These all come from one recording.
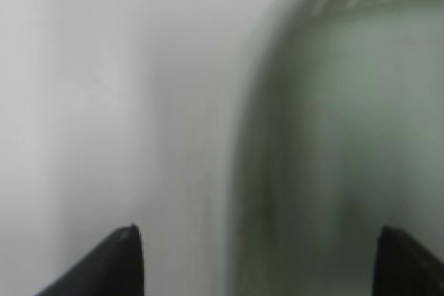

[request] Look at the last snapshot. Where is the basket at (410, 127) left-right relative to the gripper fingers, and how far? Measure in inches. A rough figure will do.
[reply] 2 to the right
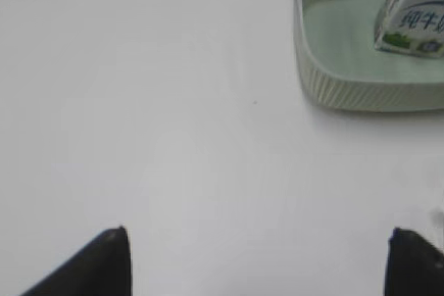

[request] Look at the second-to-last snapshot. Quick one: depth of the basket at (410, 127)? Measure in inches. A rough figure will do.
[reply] 6
